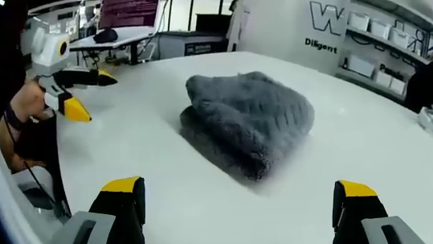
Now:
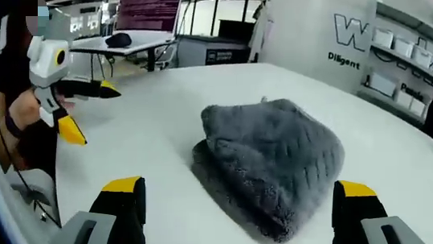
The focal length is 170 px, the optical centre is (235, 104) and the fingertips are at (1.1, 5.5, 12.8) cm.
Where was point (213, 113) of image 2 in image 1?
[196, 81]
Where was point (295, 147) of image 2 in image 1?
[266, 104]
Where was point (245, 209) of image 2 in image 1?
[227, 154]
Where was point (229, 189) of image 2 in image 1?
[212, 139]
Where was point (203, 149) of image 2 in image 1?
[189, 112]
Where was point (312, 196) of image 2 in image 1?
[283, 137]
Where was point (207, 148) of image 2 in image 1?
[193, 110]
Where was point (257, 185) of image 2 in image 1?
[234, 129]
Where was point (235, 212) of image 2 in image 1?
[220, 159]
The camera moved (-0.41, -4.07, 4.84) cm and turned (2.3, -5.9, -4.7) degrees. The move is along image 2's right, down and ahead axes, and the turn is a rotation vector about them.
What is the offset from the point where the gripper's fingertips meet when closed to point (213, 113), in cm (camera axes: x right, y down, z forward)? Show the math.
Match in image 1: (196, 81)
Lens distortion: small
Without the rotation = (196, 81) rotated by (-2.3, 5.9, 4.7) degrees = (216, 86)
Parallax in y = 86 − 113 = -27 px
Pixels from centre = 86 − 104 = -18 px
Depth = (focal length × move down − pixels from centre × move ahead) ÷ parallax = (170 × (-4.07) − (-18) × 4.84) ÷ (-27) = (-691.9 − (-87.12)) ÷ (-27) = -604.78 ÷ (-27) = 22.4 cm
Right of the camera = (x − centre x) × depth ÷ focal length = (213 − 235) × 22.4 ÷ 170 = -2.9 cm
Down from the camera = (y − centre y) × depth ÷ focal length = (113 − 104) × 22.4 ÷ 170 = 1.2 cm
Offset = (right, down, depth) − fingertips = (-2.9, 1.2, 22.4) − (1.1, 5.5, 12.8) = (-4.0, -4.3, 9.6) cm
Between the fingers? no
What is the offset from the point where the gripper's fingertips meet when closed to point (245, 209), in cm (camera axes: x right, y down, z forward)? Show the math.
Match in image 1: (227, 154)
Lens distortion: too large to triangulate
Depth by eye ≈ 15.6 cm
Right of the camera ≈ 1.0 cm
Down from the camera ≈ 11.2 cm
Offset = (right, down, depth) − fingertips = (1.0, 11.2, 15.6) − (1.1, 5.5, 12.8) = (-0.1, 5.7, 2.8) cm
Between the fingers? no
